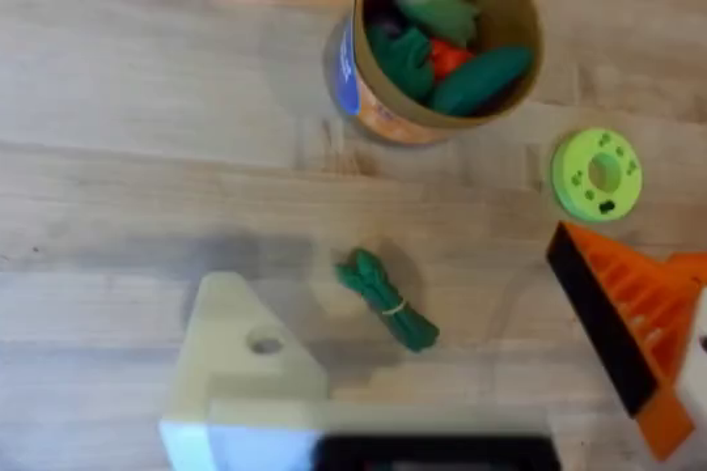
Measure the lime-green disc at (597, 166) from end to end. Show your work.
Physical size ~ 8.5 cm
Edges: (597, 128), (597, 221)
Size in the image = 221 - 128 = 93 px
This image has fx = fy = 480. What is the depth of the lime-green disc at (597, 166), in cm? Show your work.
Depth = focal length * physical size / size in the image = 480 * 8.5 / 93 = 43.9 cm
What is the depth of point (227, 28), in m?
0.361
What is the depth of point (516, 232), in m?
0.421
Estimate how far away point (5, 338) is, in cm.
30.3
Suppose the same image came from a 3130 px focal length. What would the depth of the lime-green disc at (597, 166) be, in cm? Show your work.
Depth = focal length * physical size / size in the image = 3130 * 8.5 / 93 = 286.1 cm
